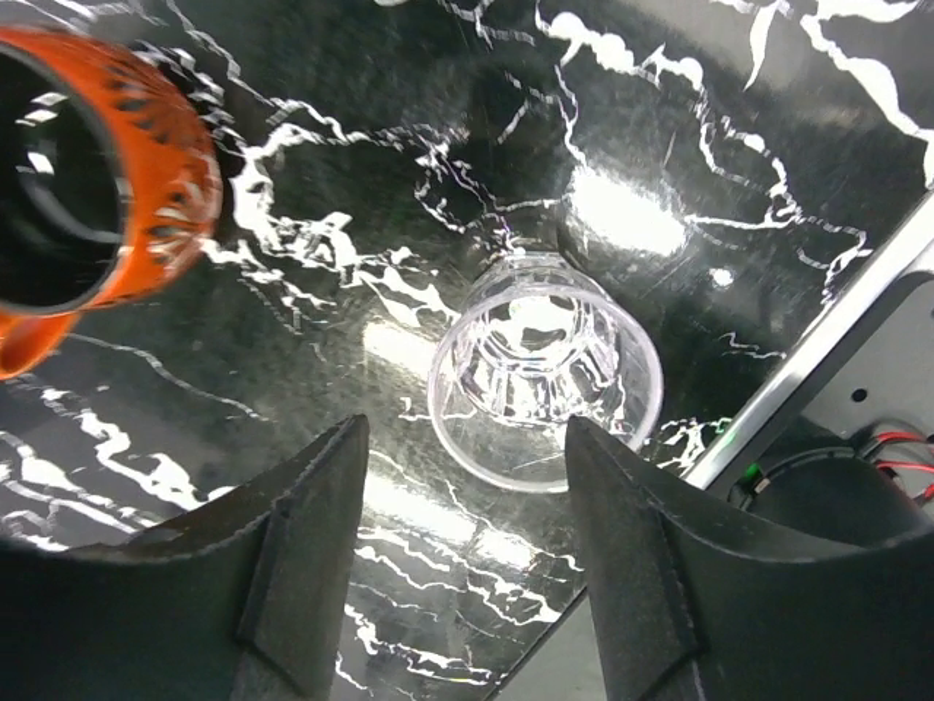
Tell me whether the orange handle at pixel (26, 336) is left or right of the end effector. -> left
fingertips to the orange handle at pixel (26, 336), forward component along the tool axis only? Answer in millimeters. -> 45
